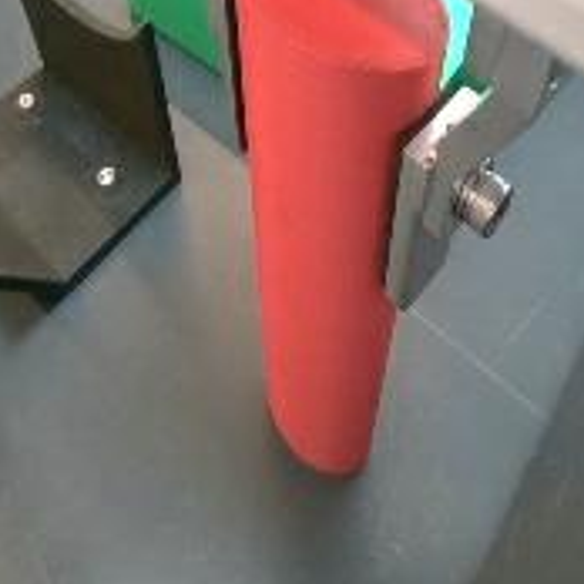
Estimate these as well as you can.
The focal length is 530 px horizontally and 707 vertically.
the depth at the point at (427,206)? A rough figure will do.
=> Depth: 120 mm.
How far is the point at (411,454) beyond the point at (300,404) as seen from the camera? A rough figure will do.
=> Close to 30 mm.
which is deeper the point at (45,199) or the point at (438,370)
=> The point at (45,199) is farther.
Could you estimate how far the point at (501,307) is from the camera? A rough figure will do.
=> It's 253 mm away.
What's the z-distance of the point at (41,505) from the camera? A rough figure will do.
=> Estimated at 215 mm.
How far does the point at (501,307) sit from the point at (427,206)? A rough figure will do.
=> Just about 153 mm.
